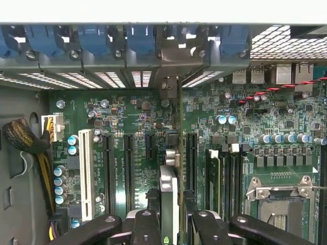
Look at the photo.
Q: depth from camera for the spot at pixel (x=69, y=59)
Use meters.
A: 0.105
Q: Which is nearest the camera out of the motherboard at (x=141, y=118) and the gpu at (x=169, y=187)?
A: gpu
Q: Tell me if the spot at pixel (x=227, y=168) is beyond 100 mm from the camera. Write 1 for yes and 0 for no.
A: 1
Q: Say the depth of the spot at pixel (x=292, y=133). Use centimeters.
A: 23.3
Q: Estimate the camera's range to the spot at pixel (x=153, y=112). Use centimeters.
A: 22.0
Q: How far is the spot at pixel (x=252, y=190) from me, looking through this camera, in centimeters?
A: 23.1
